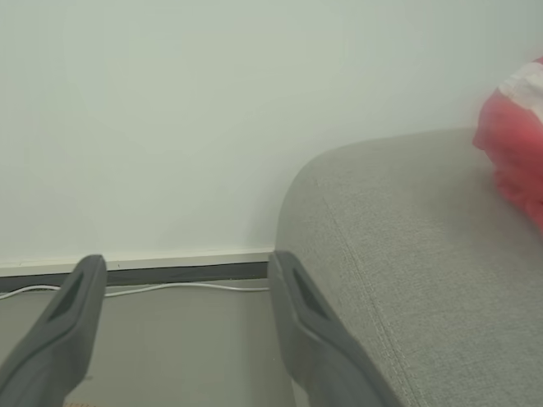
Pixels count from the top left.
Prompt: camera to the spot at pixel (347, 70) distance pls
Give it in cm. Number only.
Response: 65.7

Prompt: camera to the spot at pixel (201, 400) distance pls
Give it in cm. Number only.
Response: 60.2

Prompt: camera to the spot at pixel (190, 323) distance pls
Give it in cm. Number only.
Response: 73.8

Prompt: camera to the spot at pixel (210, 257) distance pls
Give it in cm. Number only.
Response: 81.1

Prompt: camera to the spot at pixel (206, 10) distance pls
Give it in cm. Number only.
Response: 57.7

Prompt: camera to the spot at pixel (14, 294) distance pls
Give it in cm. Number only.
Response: 77.8

